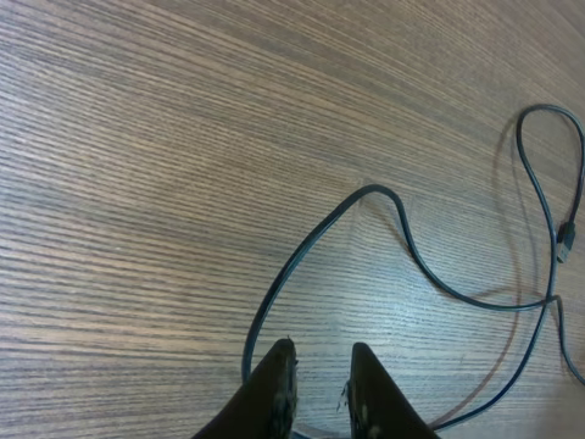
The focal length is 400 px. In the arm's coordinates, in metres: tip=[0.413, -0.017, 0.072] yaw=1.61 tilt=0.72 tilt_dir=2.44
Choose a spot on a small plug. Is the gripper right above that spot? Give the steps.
Small plug: pixel (566, 237)
Going straight down, the gripper lands at: (220, 307)
Gap right in the picture: about 0.276 m
Gap up in the picture: about 0.034 m
Picture right, in the arm's axes = (cos(yaw), sin(yaw)) = (cos(1.61), sin(1.61)) = (-0.039, 0.999)
Picture up, in the arm's axes = (-sin(yaw), cos(yaw)) = (-0.999, -0.039)
Move = gap right * picture right + gap up * picture up = 0.276 * (-0.039, 0.999) + 0.034 * (-0.999, -0.039) = (-0.045, 0.274) m
Goal = tip + move = (0.413, -0.017) + (-0.045, 0.274) = (0.368, 0.257) m
Length of the move = sqrt((-0.045)^2 + 0.274^2) = 0.278 m
Lined up (within 0.02 m)? 0.278 >= 0.02, so no
